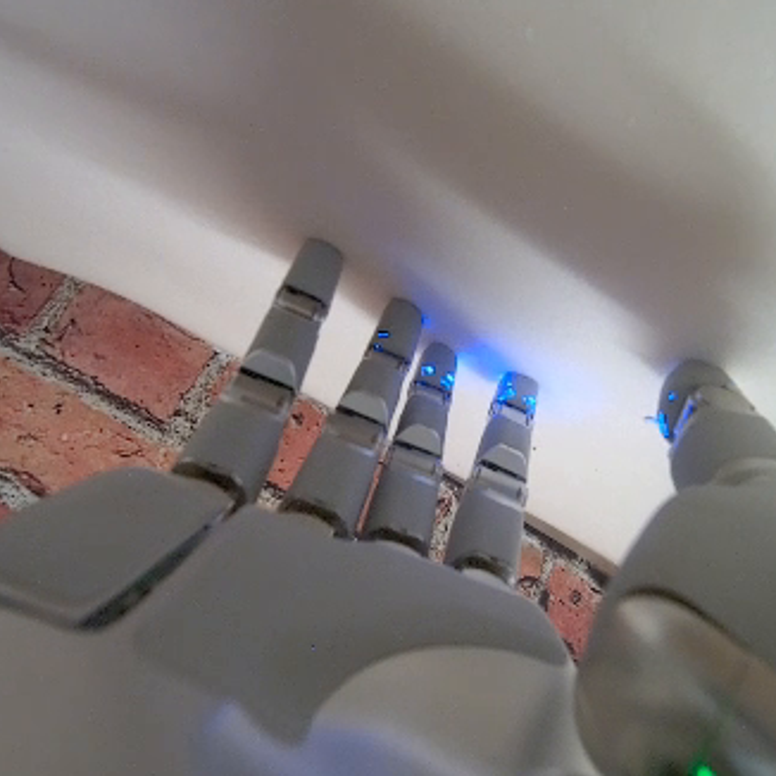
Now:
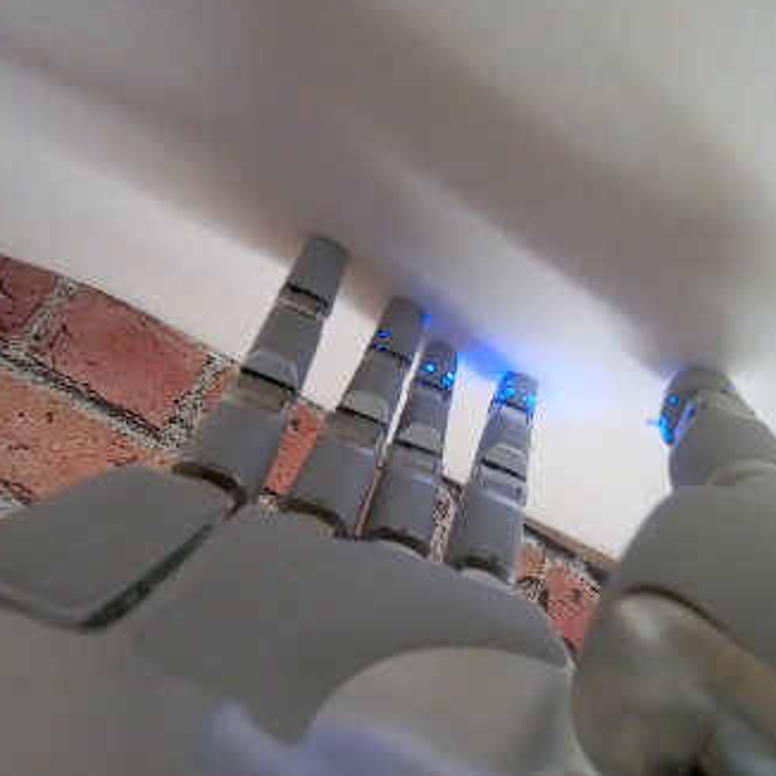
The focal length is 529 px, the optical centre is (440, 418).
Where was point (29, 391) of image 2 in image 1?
[39, 382]
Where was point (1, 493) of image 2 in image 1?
[10, 482]
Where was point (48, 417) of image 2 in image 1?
[57, 409]
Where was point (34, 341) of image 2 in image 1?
[44, 334]
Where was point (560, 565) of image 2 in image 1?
[561, 565]
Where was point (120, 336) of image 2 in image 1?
[127, 330]
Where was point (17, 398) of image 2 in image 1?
[27, 389]
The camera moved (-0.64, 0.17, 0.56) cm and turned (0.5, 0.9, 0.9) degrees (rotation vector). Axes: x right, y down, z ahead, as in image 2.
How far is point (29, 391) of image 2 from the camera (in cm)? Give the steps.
Same point in image 1: (39, 382)
Lens distortion: small
With the camera's turn undone = (39, 382) rotated by (-0.5, -0.9, -0.9) degrees = (25, 393)
Parallax in x = 25 − 29 = -4 px, too small to triangulate
Depth ≈ 31.2 cm
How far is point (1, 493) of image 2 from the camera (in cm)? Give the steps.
Same point in image 1: (10, 482)
Lens distortion: small
With the camera's turn undone = (10, 482) rotated by (-0.5, -0.9, -0.9) degrees = (-3, 494)
Parallax in x = -3 − 1 = -4 px, too small to triangulate
Depth ≈ 29.9 cm
